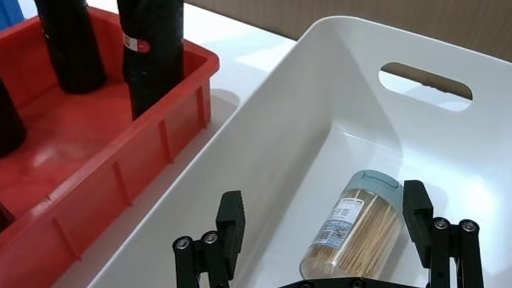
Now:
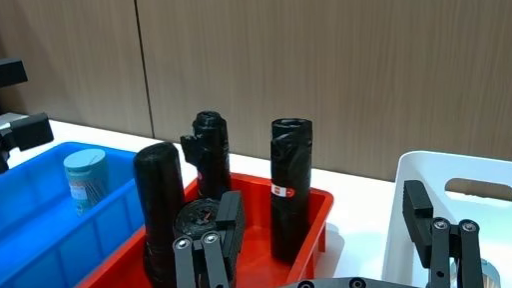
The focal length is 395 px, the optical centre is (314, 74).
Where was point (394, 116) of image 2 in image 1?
out of view
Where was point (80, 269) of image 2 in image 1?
out of view
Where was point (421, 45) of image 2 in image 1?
out of view
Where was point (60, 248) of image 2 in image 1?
out of view
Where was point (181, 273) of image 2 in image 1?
on the gripper
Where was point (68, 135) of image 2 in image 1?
out of view
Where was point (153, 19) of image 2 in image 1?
out of view
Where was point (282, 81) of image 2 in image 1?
out of view
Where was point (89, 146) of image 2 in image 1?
out of view
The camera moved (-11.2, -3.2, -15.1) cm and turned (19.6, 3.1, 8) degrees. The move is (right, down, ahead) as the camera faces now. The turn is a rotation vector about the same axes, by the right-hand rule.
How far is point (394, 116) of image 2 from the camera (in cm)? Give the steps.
In image 1: out of view, so can't triangulate
Depth ≈ 57.9 cm
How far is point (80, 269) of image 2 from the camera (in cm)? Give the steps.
In image 1: out of view, so can't triangulate
Depth ≈ 41.6 cm
